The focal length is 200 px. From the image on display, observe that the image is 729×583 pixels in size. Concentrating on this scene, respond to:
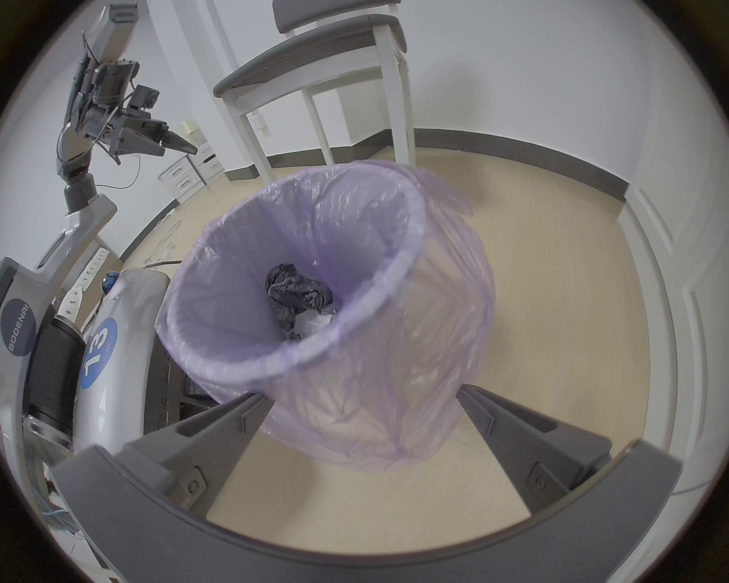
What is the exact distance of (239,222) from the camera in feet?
0.651

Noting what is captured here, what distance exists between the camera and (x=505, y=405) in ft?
0.198

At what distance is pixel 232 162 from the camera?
42.96 inches

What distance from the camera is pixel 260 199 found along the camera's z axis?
20.5 centimetres

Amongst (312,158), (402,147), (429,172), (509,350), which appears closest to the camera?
(509,350)

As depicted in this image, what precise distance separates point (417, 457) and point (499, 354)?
192 millimetres

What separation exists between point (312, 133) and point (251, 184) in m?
0.556

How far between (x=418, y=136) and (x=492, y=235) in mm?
706

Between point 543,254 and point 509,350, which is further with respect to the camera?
point 543,254

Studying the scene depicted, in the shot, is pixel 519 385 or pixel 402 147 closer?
pixel 519 385

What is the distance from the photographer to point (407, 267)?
9.0 cm

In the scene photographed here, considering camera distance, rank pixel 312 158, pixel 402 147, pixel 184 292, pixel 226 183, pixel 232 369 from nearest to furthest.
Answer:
1. pixel 232 369
2. pixel 184 292
3. pixel 402 147
4. pixel 312 158
5. pixel 226 183

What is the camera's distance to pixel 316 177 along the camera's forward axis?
0.647ft

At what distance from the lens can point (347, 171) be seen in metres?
0.179

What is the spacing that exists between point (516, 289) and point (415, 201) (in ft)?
1.057

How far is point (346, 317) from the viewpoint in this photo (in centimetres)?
8.1

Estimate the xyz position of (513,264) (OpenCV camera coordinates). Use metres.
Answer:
(0.305, -0.057, 0.339)

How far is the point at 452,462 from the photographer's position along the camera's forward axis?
0.194 meters

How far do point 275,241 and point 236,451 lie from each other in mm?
235

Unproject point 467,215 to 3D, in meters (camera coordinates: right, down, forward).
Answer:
(0.259, -0.195, 0.438)

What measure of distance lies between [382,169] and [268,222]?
6.08 inches

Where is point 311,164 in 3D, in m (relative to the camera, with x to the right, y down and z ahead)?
(-0.277, -0.682, 0.913)

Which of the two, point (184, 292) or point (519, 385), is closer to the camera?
point (184, 292)
